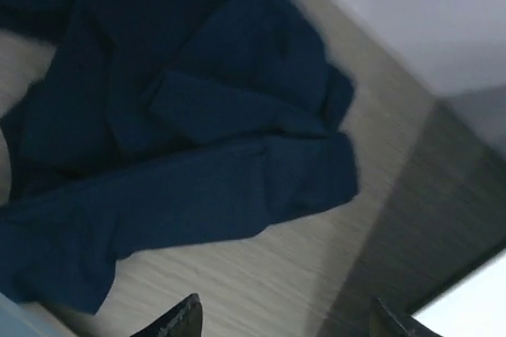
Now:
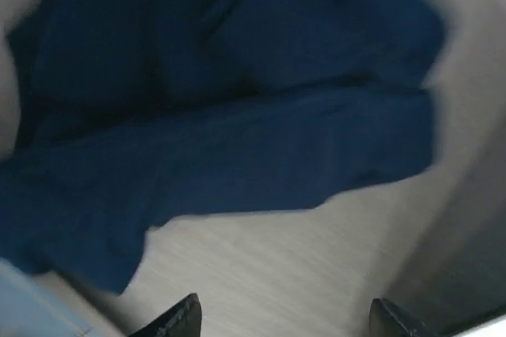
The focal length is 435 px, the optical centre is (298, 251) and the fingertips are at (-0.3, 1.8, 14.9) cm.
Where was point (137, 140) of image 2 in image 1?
[99, 186]
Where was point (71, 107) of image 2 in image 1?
[48, 167]
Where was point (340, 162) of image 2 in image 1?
[272, 197]
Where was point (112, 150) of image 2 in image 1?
[80, 195]
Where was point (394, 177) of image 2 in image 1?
[323, 207]
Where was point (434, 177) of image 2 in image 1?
[360, 204]
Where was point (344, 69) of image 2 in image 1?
[262, 122]
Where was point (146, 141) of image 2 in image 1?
[106, 187]
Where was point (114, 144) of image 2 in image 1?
[81, 190]
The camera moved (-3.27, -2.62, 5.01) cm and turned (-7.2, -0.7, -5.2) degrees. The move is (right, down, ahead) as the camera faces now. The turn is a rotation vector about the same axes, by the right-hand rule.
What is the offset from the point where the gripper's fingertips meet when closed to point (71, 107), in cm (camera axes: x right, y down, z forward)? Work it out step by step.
Match in image 1: (48, 167)
Lens distortion: small, but the parallax is too slight for a reliable depth
Depth by eye ≈ 17.6 cm
Right of the camera = (x − centre x) × depth / focal length = (71 − 298) × 17.6 / 435 = -9.2 cm
Down from the camera = (y − centre y) × depth / focal length = (107 − 251) × 17.6 / 435 = -5.8 cm
Offset = (right, down, depth) − fingertips = (-9.2, -5.8, 17.6) − (-0.3, 1.8, 14.9) = (-8.9, -7.6, 2.7) cm
Is that point where the fingertips would close? no
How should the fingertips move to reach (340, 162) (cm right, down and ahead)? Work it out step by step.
Match in image 1: (272, 197)
Lens distortion: small
Without the rotation = (272, 197) rotated by (7.2, 0.7, 5.2) degrees = (284, 138)
Shift in x = 284 − 340 = -56 px
Pixels from centre = 284 − 298 = -14 px
Depth = (focal length × move right − pixels from centre × move ahead) / shift = (435 × (-3.27) − (-14) × 5.01) / (-56) = (-1422.45 − (-70.14)) / (-56) = -1352.31 / (-56) = 24.1 cm
Right of the camera = (x − centre x) × depth / focal length = (340 − 298) × 24.1 / 435 = 2.3 cm
Down from the camera = (y − centre y) × depth / focal length = (162 − 251) × 24.1 / 435 = -4.9 cm
Offset = (right, down, depth) − fingertips = (2.3, -4.9, 24.1) − (-0.3, 1.8, 14.9) = (2.6, -6.7, 9.2) cm
Is that point where the fingertips would close? no
